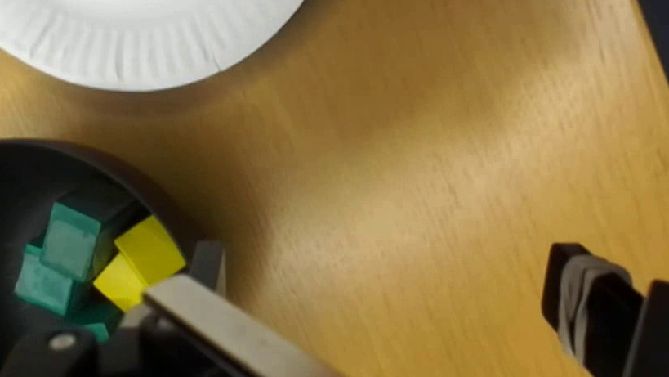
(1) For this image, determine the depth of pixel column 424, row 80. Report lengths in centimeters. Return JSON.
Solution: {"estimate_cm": 29.0}
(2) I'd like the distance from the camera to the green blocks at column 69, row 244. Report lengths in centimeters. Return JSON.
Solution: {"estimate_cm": 28.5}
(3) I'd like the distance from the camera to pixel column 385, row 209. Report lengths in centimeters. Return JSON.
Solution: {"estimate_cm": 31.0}
